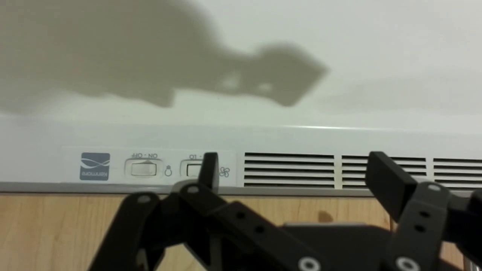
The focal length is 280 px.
The distance from the light switch seen at (143, 169) to the logo badge seen at (94, 166) is 4.0 cm.
To fit around the logo badge, the fingers should spread 2.3 cm.
